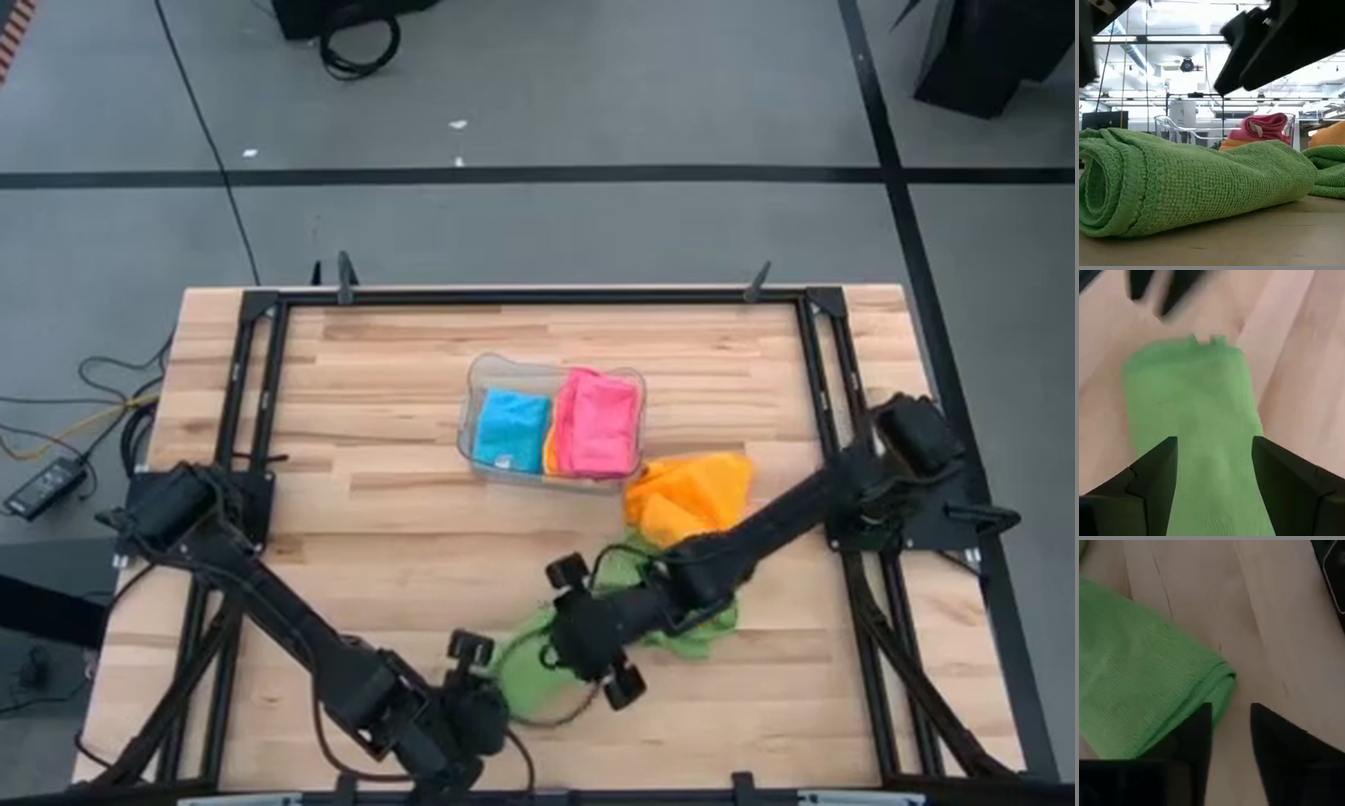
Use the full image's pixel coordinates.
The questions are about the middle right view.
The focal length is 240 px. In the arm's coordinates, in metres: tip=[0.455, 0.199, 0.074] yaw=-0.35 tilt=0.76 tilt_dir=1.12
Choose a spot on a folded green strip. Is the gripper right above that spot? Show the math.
Folded green strip: at (1194, 410)
Spot straight below the gripper: (1200, 468)
Gap right in the picture ≈ -0.004 m
Gap up in the picture ≈ 0.043 m
Picture right, in the arm's axes = (cos(yaw), sin(yaw)) = (cos(-0.35), sin(-0.35)) = (0.939, -0.343)
Picture up, in the arm's axes = (-sin(yaw), cos(yaw)) = (0.343, 0.939)
Move = gap right × picture right + gap up × picture up = -0.004 × (0.939, -0.343) + 0.043 × (0.343, 0.939) = (0.011, 0.042) m
New position = tip + move = (0.455, 0.199) + (0.011, 0.042) = (0.466, 0.241) m
Distance to move = √(0.011² + 0.042²) = 0.043 m
Lined up (within 0.02 m)? 0.043 ≥ 0.02, so no
